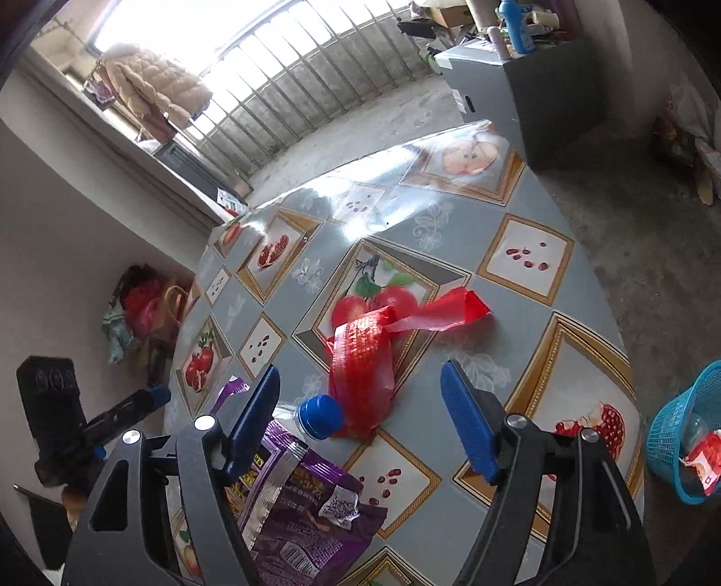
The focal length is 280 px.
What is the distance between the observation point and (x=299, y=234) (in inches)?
14.66

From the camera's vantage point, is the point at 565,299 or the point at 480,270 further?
the point at 480,270

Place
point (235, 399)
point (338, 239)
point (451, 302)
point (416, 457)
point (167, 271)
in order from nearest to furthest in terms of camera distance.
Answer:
point (235, 399) → point (416, 457) → point (451, 302) → point (338, 239) → point (167, 271)

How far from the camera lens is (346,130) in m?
1.639

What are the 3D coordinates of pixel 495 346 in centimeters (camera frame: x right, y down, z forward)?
(9.8, 3.5, 17.8)

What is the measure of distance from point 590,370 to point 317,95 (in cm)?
231.8

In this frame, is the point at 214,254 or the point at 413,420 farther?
the point at 214,254

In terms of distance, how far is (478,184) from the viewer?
247 mm

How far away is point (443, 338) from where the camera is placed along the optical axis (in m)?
0.203

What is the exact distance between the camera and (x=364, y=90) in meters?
1.703

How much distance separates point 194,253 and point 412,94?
1.651 meters

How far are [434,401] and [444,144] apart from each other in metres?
0.295

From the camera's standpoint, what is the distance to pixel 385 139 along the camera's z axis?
51.73 inches

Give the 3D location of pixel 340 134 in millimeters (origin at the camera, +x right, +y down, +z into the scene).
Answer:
(-119, -1114, 1656)

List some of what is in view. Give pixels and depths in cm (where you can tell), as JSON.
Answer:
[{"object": "blue trash basket", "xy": [676, 433]}, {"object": "purple bag", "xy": [302, 510], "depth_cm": 13.7}]

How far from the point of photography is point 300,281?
0.324 m

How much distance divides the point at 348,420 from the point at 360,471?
0.044 meters

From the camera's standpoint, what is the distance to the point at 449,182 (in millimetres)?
268
